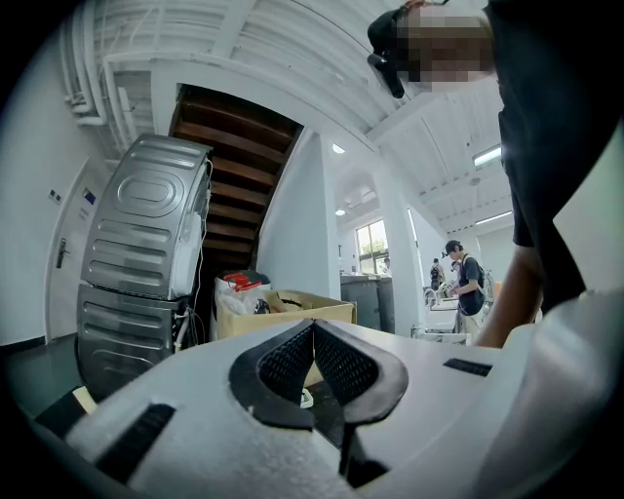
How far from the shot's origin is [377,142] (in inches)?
55.62

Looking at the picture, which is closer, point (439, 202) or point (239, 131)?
point (239, 131)

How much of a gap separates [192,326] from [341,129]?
2.032 meters

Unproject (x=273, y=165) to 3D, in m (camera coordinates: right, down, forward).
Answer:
(-0.452, -0.971, 1.549)

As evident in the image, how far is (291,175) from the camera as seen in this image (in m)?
1.743

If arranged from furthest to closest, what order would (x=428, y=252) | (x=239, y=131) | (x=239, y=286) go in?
(x=428, y=252)
(x=239, y=131)
(x=239, y=286)

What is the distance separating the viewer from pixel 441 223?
3643mm

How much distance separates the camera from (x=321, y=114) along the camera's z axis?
3.503 feet

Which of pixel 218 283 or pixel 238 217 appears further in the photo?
pixel 238 217

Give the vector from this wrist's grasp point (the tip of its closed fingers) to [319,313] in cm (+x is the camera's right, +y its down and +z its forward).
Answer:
(1.8, 19.4, 41.9)

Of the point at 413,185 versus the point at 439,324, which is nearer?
the point at 439,324

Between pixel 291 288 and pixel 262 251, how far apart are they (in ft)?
3.897

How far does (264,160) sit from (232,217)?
2.763 ft

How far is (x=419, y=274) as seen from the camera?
1238 mm

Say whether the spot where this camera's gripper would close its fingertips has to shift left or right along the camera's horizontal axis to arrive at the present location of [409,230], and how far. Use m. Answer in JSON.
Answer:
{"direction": "right", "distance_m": 0.995}

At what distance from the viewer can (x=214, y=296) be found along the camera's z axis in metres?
1.170

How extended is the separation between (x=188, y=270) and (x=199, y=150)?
2.194ft

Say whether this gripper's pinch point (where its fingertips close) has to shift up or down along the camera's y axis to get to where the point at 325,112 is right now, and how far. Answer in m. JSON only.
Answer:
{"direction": "up", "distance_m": 1.298}

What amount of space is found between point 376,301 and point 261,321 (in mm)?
1189

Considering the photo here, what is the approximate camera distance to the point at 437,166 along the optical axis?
5.880ft

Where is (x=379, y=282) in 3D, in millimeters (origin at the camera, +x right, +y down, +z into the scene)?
(688, 347, 1404)

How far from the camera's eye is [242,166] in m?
1.465

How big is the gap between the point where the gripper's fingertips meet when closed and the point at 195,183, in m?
0.902

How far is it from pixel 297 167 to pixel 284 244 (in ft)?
3.043

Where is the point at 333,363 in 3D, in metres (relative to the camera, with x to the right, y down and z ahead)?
(0.014, 0.074, 0.080)

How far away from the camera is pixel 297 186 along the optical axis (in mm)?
1502

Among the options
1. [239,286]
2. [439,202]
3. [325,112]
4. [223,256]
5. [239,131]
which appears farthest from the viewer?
[439,202]
